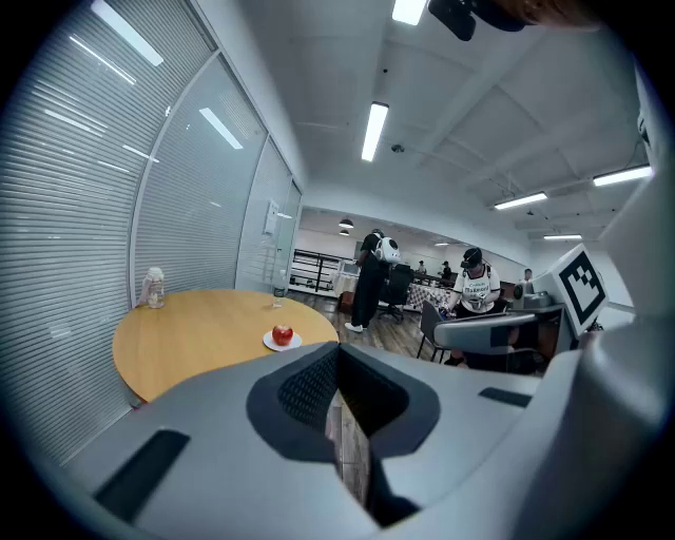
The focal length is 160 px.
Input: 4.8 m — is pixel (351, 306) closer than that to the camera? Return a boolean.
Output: true
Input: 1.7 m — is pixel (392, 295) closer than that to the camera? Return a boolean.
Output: false
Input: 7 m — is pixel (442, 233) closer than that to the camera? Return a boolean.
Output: true
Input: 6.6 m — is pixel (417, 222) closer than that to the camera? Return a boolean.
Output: true
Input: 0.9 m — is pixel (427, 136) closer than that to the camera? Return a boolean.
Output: false
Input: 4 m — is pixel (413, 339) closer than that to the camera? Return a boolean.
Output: true
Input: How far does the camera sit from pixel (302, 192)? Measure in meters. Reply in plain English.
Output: The camera is 3.25 m from pixel (302, 192).
